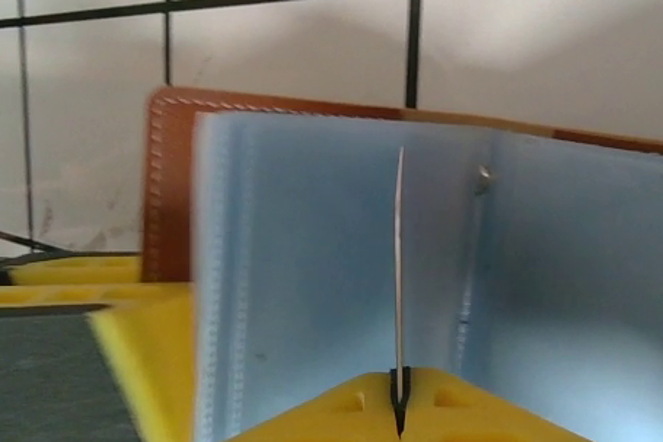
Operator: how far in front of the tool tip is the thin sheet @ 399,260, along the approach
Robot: Approx. 30 millimeters.
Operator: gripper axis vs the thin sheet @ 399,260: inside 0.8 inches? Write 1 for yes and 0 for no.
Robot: 1
